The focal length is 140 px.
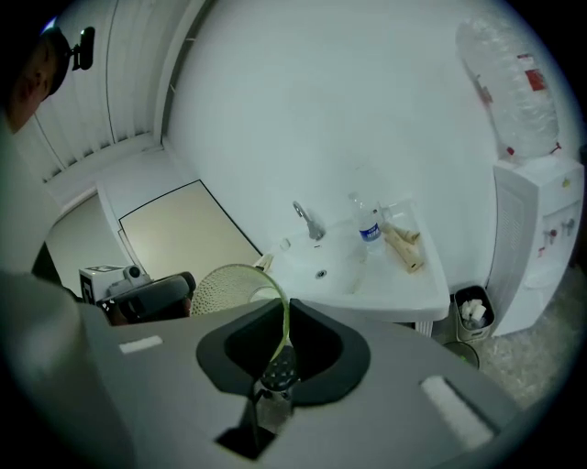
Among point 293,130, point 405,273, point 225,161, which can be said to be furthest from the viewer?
point 225,161

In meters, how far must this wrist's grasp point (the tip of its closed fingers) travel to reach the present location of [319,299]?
0.315

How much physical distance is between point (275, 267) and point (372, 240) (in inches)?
24.96

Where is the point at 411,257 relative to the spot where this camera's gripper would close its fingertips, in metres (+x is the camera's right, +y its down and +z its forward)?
(0.312, 0.012, 0.181)

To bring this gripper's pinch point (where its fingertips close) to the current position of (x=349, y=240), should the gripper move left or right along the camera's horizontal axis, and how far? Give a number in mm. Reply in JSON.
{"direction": "right", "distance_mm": 282}

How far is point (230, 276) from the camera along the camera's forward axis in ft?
0.401

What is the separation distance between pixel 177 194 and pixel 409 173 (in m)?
1.695

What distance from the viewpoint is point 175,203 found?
1.044 meters

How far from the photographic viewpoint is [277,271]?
0.858 m

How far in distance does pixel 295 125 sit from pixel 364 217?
1.789 feet

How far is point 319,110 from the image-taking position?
1.583 feet

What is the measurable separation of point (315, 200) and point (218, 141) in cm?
85.3

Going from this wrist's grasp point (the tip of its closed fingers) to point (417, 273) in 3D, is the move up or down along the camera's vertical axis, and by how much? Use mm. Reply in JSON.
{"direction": "down", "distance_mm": 47}

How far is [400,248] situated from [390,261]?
0.157 feet

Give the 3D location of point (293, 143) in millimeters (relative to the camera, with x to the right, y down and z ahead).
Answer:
(10, -448, 627)

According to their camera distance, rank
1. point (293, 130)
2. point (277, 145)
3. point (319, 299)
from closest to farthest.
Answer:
point (319, 299) < point (293, 130) < point (277, 145)

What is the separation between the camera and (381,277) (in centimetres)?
33.4

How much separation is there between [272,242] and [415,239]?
97.2cm

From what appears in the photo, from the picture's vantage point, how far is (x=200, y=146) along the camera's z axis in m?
0.989

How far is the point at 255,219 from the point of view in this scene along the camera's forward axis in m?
1.110

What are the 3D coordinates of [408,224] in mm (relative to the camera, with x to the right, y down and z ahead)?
(409, -26, 403)

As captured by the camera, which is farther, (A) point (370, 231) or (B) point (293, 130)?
(B) point (293, 130)

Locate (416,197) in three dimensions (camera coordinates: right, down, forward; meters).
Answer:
(0.530, -0.149, 0.462)

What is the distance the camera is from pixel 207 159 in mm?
1032

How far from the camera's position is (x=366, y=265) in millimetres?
409

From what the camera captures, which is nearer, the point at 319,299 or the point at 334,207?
the point at 319,299

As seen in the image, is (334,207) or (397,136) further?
(334,207)
